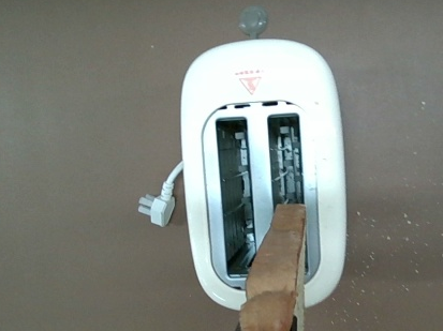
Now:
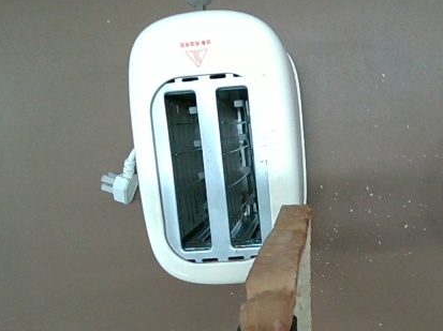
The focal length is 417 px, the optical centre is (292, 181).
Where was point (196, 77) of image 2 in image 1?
[248, 104]
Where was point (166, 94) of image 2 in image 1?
[218, 120]
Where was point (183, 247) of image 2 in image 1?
[229, 274]
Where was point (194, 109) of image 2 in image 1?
[241, 135]
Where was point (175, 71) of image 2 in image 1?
[228, 98]
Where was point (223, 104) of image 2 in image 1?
[270, 130]
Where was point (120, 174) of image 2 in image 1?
[158, 196]
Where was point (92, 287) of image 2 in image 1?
[124, 309]
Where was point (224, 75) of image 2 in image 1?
[276, 103]
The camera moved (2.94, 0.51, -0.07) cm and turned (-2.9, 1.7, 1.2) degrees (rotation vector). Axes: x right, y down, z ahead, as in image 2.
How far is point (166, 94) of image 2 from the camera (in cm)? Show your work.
Match in image 1: (218, 120)
Lens distortion: small
Corrected for the turn = (218, 120) rotated by (2.9, -1.7, -1.2) degrees = (203, 100)
Disparity in x = 203 - 166 = 37 px
Pixels from centre = 203 - 292 = -89 px
Depth = (focal length · move right - pixels from centre · move ahead) / disparity = (417 · 2.94 - (-89) · (-0.07)) / 37 = (1225.98 - 6.23) / 37 = 1219.75 / 37 = 33.0 cm
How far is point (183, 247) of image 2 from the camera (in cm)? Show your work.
Match in image 1: (229, 274)
Lens distortion: small
Corrected for the turn = (229, 274) rotated by (2.9, -1.7, -1.2) degrees = (219, 254)
Disparity in x = 219 - 183 = 36 px
Pixels from centre = 219 - 292 = -73 px
Depth = (focal length · move right - pixels from centre · move ahead) / disparity = (417 · 2.94 - (-73) · (-0.07)) / 36 = (1225.98 - 5.11) / 36 = 1220.87 / 36 = 33.9 cm
